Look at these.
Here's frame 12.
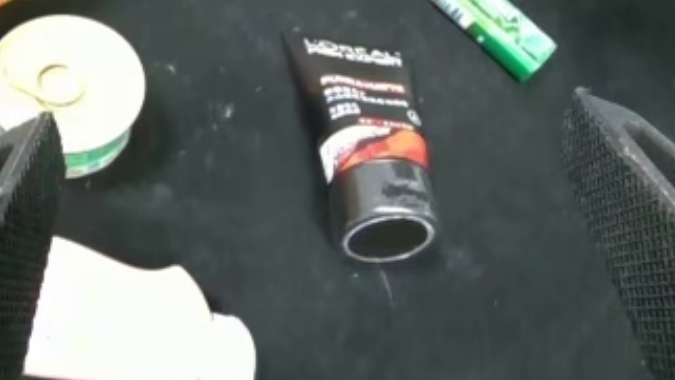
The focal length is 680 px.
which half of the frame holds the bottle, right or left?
left
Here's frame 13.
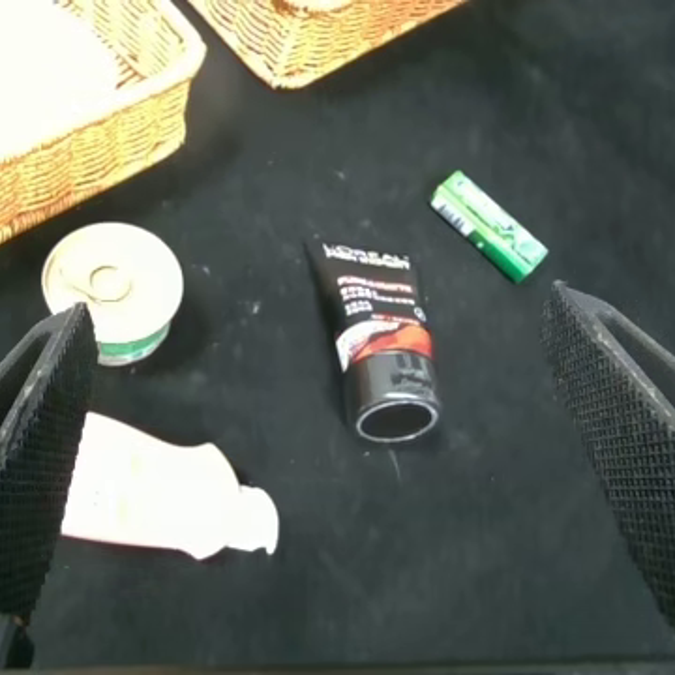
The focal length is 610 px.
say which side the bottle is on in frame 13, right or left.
left
